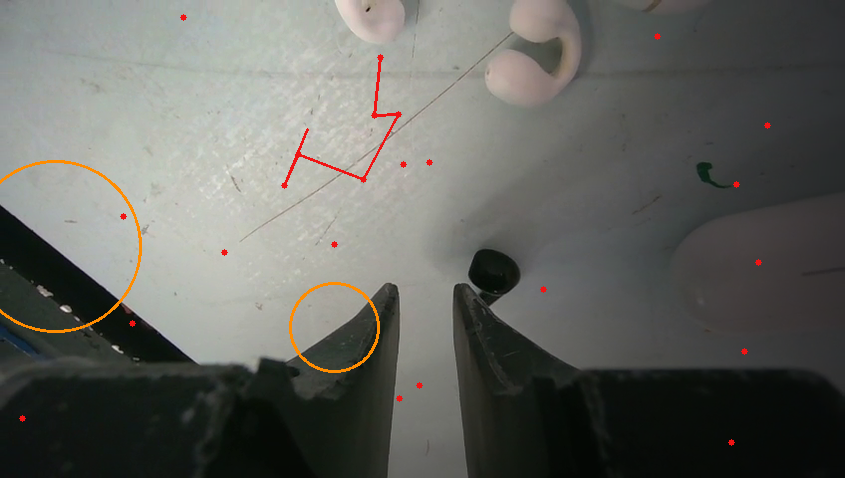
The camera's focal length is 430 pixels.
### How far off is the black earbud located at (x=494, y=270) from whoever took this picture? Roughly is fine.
153 mm, roughly.

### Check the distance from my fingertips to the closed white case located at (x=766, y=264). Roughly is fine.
The gap is 100 mm.

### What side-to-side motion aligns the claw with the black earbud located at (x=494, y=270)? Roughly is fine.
About 25 mm to the right.

